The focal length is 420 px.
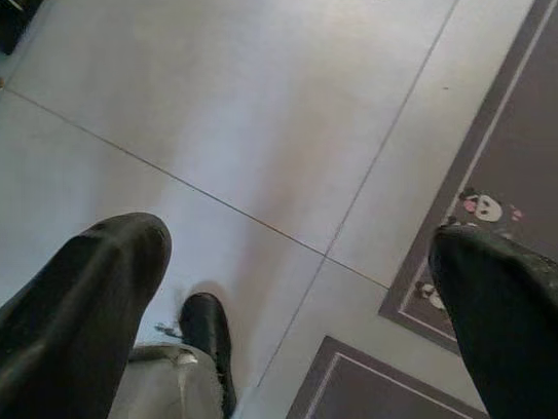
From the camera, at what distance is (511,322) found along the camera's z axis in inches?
2.91

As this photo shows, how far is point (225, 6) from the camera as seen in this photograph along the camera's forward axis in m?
0.616

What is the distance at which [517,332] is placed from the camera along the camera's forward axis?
0.236 ft

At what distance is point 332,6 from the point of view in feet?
2.051

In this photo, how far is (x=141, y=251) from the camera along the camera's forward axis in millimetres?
85

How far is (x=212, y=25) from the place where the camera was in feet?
2.019

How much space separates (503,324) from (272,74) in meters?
0.592

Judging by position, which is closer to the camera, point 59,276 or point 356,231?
point 59,276

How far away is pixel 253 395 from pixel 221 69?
49.2 centimetres

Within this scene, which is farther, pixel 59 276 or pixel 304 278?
pixel 304 278

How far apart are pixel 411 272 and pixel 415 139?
198 millimetres

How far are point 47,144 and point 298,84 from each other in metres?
0.389

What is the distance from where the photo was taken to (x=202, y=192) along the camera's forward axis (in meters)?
0.616

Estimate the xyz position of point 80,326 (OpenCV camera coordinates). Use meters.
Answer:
(-0.029, 0.017, 0.059)

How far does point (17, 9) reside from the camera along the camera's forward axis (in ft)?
1.966

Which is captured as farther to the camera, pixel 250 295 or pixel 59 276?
pixel 250 295

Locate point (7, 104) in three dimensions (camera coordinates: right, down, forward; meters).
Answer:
(-0.412, -0.160, 0.609)

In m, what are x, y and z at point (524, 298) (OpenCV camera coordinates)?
(0.040, 0.015, 0.070)

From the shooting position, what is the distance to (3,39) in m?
0.600

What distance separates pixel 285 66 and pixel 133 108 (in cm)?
23.7

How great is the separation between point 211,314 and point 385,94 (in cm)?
41.4
